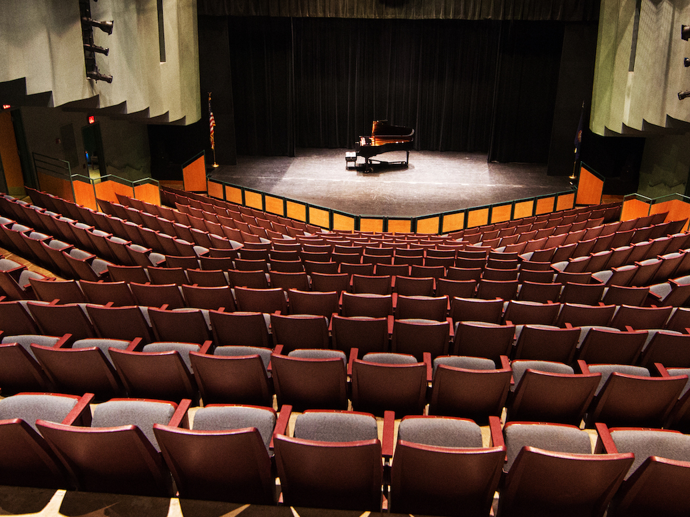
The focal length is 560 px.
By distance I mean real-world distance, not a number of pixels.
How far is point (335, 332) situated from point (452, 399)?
3.64 ft

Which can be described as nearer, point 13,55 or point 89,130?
point 13,55

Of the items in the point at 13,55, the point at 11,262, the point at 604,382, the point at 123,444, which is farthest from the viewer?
the point at 13,55

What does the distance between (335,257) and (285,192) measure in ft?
24.0

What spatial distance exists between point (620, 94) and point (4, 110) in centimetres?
1281

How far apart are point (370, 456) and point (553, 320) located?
2.79m

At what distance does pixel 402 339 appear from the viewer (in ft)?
13.6

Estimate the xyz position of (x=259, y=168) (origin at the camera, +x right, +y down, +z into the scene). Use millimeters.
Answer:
(-2423, -2671, 15968)

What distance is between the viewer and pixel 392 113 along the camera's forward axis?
17876mm

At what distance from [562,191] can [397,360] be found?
12262mm

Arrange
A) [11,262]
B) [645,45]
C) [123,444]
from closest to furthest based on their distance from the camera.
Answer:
[123,444]
[11,262]
[645,45]

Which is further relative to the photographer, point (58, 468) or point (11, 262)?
point (11, 262)

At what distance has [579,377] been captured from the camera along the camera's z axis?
3114 millimetres

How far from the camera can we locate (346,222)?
11.6m

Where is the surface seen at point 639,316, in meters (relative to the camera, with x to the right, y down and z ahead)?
(2.41, 0.45, 4.54)

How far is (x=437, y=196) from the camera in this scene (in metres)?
13.5

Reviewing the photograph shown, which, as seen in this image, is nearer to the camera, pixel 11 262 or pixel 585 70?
pixel 11 262

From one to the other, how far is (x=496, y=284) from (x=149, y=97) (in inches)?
358

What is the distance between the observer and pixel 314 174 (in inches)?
604

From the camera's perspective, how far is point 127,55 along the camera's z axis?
10652mm

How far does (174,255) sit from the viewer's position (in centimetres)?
707

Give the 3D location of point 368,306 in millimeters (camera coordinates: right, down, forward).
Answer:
(209, 378, 4766)

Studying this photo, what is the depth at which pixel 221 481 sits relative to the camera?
2.62m
